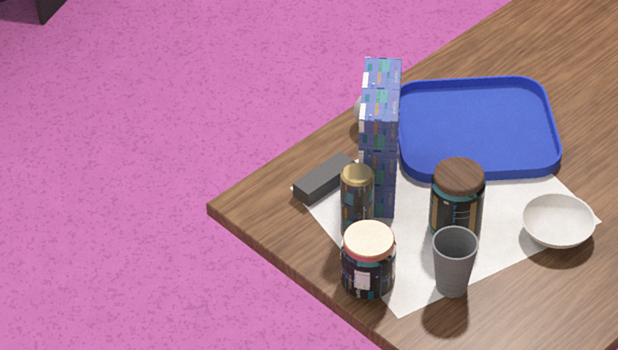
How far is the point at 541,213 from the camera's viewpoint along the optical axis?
2.213 metres

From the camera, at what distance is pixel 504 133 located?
2.360 metres

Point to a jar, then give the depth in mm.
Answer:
(368, 259), 2033 mm

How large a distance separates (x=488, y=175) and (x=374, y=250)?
0.330m

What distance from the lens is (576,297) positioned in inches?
82.47

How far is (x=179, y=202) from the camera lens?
339.4 cm

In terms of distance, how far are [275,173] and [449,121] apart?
32.7 centimetres

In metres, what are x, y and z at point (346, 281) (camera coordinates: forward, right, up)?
(2.088, 0.058, -0.164)

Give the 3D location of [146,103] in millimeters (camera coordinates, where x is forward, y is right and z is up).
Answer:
(3665, -438, 191)

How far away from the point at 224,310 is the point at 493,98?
0.992 meters

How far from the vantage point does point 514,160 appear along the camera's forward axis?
2311 mm

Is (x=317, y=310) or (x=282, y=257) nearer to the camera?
(x=282, y=257)

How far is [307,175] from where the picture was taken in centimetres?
225.5

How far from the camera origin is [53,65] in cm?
378.8

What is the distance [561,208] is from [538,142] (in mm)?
169

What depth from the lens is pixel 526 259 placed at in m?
2.154

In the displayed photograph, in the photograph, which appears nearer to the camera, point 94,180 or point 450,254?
point 450,254

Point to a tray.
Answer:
(479,126)
